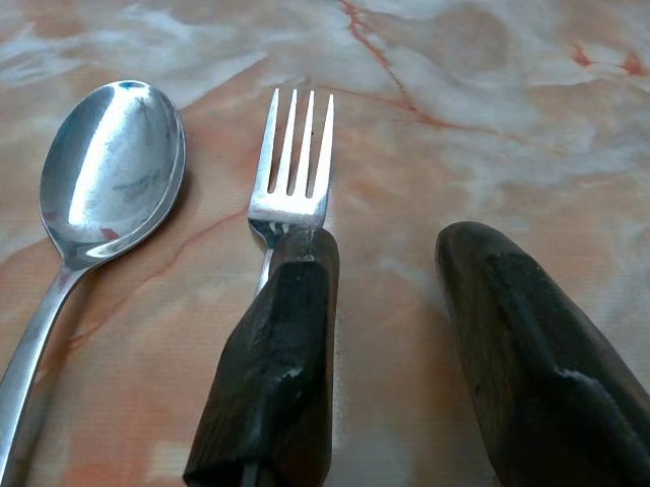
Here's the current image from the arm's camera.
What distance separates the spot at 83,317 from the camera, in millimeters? 103 millimeters
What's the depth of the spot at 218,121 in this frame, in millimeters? 148 millimeters
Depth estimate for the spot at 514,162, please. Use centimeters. 14.4 centimeters
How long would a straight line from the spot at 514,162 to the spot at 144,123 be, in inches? 4.8 inches
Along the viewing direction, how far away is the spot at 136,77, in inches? 6.4 inches
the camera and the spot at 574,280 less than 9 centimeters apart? no
